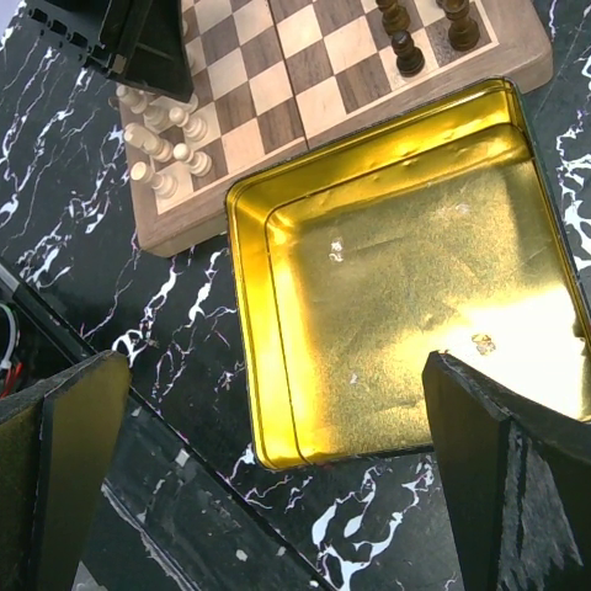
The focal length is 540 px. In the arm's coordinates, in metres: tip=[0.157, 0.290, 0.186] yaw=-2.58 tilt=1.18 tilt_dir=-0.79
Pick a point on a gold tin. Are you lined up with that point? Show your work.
Gold tin: at (398, 245)
Where the gripper would land if lowered vertically: (430, 399)
Offset right in the image ≈ -0.012 m
Offset up in the image ≈ 0.092 m
Image right, in the arm's axes = (cos(yaw), sin(yaw)) = (cos(-2.58), sin(-2.58)) = (-0.846, -0.533)
Image up, in the arm's axes = (-sin(yaw), cos(yaw)) = (0.533, -0.846)
Move = offset right × image right + offset up × image up = -0.012 × (-0.846, -0.533) + 0.092 × (0.533, -0.846) = (0.059, -0.071) m
Target = tip + move = (0.157, 0.290) + (0.059, -0.071) = (0.216, 0.219) m
Length of the move = √(0.059² + (-0.071)²) = 0.092 m
Lined up (within 0.02 m)? 0.092 ≥ 0.02, so no
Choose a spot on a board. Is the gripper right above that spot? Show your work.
Board: at (301, 83)
Where the gripper would land if lowered vertically: (430, 399)
Offset right in the image ≈ -0.060 m
Offset up in the image ≈ 0.203 m
Image right, in the arm's axes = (cos(yaw), sin(yaw)) = (cos(-2.58), sin(-2.58)) = (-0.846, -0.533)
Image up, in the arm's axes = (-sin(yaw), cos(yaw)) = (0.533, -0.846)
Move = offset right × image right + offset up × image up = -0.060 × (-0.846, -0.533) + 0.203 × (0.533, -0.846) = (0.159, -0.140) m
Target = tip + move = (0.157, 0.290) + (0.159, -0.140) = (0.316, 0.150) m
Length of the move = √(0.159² + (-0.140)²) = 0.212 m
Lined up (within 0.02 m)? 0.212 ≥ 0.02, so no
